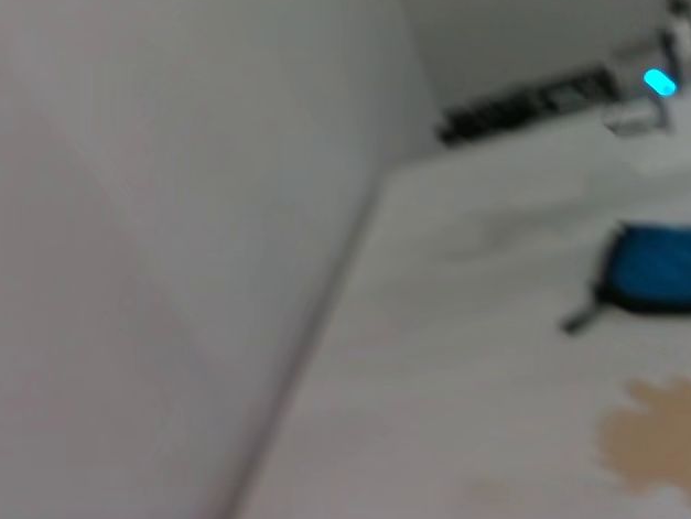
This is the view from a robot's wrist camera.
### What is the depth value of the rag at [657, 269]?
Roughly 59.8 centimeters.

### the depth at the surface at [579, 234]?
Roughly 68.8 centimeters.

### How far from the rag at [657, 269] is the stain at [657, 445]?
Roughly 18.8 centimeters.

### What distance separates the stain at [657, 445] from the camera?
Roughly 46.5 centimeters.

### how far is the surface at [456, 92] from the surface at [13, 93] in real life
Roughly 94.3 centimeters.

